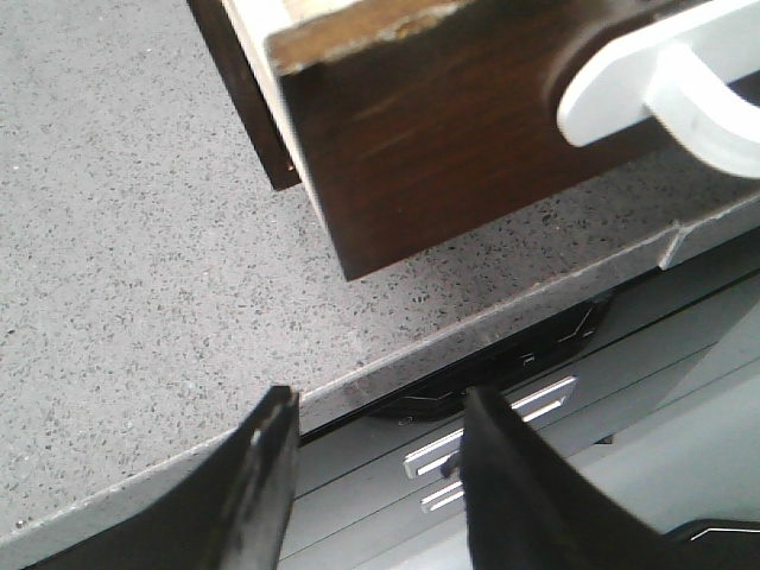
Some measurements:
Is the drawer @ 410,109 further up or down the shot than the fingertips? Up
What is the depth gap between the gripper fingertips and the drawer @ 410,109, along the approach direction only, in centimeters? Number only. 1.3
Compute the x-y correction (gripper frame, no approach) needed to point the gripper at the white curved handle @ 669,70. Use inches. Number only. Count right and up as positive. (+2.2, +2.6)
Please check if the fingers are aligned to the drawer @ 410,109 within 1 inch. No
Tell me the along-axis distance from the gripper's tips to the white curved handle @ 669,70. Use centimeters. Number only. 2.2
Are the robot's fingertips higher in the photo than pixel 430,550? Yes
